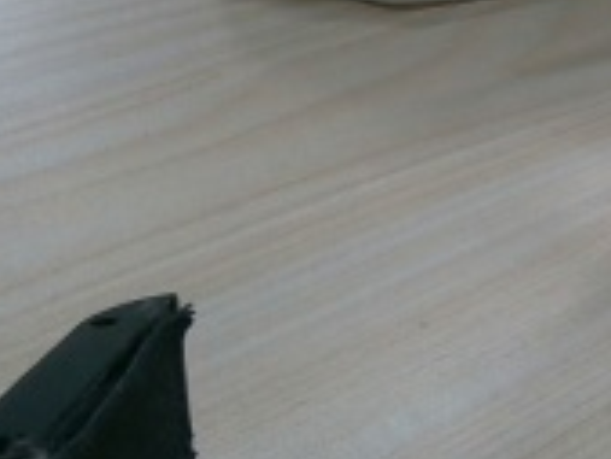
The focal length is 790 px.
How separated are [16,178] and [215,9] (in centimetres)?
7.6

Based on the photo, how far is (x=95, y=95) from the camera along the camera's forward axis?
19.9cm

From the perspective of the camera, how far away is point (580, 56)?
22.3cm

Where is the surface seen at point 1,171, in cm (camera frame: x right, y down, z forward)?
(-6.5, -1.2, 18.2)

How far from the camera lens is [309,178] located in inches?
7.31

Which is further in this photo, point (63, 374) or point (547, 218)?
point (547, 218)

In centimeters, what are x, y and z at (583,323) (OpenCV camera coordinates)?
(6.0, 2.0, 16.4)

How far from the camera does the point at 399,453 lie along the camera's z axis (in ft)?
0.468

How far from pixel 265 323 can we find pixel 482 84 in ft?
0.314

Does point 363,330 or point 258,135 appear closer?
point 363,330

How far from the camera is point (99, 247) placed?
17.0 centimetres

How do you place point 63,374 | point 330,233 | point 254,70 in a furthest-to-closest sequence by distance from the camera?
point 254,70
point 330,233
point 63,374

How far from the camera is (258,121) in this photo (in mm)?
197

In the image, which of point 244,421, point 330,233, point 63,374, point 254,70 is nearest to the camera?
point 63,374

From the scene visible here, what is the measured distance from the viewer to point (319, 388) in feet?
0.495

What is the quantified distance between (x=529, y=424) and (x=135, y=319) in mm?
89

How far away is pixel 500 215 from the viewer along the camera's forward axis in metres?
0.182

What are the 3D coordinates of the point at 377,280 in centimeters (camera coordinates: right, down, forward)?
(1.6, 1.1, 16.8)

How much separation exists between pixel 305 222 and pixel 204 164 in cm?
2.8

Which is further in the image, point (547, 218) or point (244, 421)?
point (547, 218)

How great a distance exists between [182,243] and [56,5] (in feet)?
0.288

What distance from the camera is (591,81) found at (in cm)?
21.6

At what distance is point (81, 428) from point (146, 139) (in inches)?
4.99
